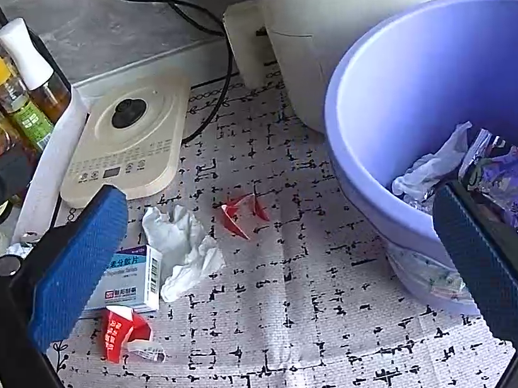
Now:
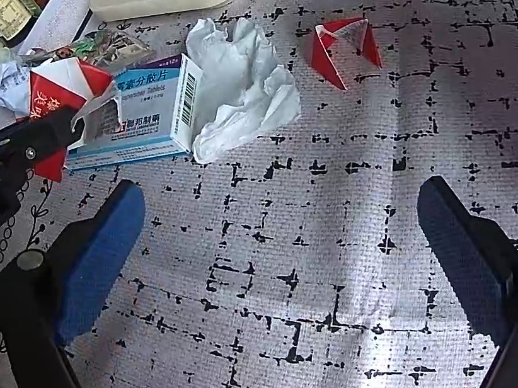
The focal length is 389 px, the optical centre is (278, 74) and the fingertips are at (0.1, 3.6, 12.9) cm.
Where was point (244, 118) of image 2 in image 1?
[190, 271]
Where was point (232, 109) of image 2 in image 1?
[181, 268]
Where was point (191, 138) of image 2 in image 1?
[158, 291]
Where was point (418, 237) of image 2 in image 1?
[307, 314]
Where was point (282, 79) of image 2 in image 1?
[209, 244]
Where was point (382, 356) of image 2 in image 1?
[300, 383]
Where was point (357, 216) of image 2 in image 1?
[267, 310]
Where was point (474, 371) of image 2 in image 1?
[361, 381]
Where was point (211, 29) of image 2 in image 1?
[158, 214]
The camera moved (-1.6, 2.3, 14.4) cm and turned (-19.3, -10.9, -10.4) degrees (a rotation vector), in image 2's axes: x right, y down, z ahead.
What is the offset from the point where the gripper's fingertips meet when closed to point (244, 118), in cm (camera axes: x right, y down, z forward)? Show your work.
Same point in image 1: (190, 271)
Lens distortion: too large to triangulate
Estimated depth ~ 21.5 cm
Right of the camera = (x - centre x) * depth / focal length = (244 - 278) * 21.5 / 389 = -1.9 cm
Down from the camera = (y - centre y) * depth / focal length = (118 - 74) * 21.5 / 389 = 2.4 cm
From the fingertips = (right, down, depth) - fingertips = (-1.9, 2.4, 21.5) - (0.1, 3.6, 12.9) = (-2.0, -1.2, 8.6) cm
Is that point where the fingertips would close? no
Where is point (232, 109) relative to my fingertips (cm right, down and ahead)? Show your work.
Same point in image 1: (181, 268)
Lens distortion: too large to triangulate
Estimated depth ~ 21.6 cm
Right of the camera = (x - centre x) * depth / focal length = (232 - 278) * 21.6 / 389 = -2.6 cm
Down from the camera = (y - centre y) * depth / focal length = (109 - 74) * 21.6 / 389 = 1.9 cm
From the fingertips = (right, down, depth) - fingertips = (-2.6, 1.9, 21.6) - (0.1, 3.6, 12.9) = (-2.7, -1.7, 8.7) cm
Is that point where the fingertips would close? no
